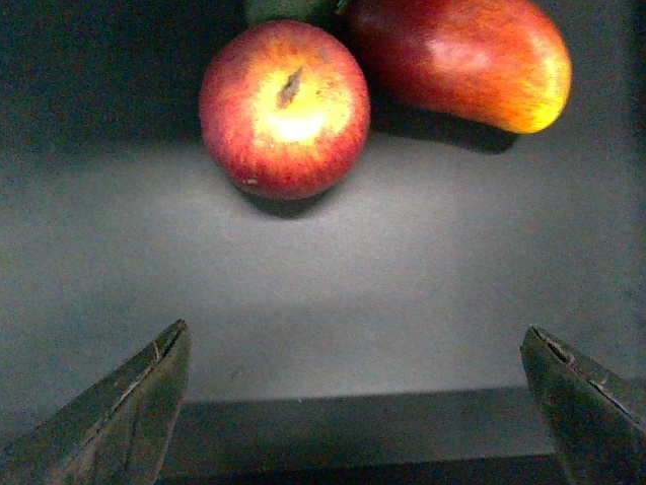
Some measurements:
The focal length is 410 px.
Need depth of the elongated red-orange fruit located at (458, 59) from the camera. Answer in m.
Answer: 0.183 meters or so.
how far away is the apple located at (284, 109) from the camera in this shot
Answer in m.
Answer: I'd say 0.158 meters.
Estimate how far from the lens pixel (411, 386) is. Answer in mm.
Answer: The camera is 228 millimeters from pixel (411, 386).
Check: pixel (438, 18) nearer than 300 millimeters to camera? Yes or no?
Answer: Yes.
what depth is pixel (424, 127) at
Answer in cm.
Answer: Roughly 23.1 centimeters from the viewpoint.
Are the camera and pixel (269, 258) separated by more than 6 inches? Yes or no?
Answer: Yes.
